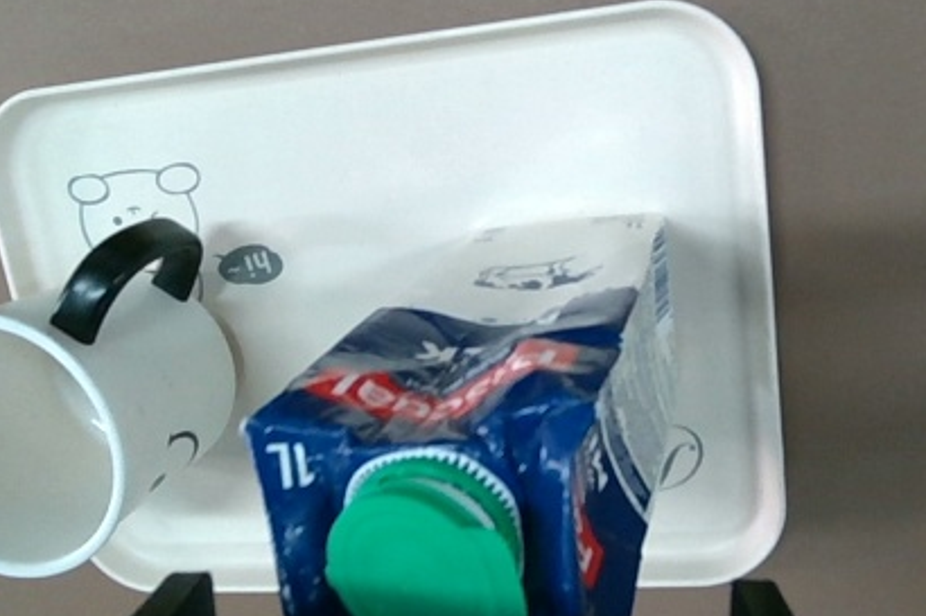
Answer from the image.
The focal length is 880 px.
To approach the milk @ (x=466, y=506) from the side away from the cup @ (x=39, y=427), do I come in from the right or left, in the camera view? Right
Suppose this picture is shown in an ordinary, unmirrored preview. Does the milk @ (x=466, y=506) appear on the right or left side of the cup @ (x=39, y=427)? Right
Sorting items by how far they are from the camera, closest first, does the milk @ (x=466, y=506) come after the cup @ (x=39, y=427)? No
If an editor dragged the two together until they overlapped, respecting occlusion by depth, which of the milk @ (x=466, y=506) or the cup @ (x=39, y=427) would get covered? The cup
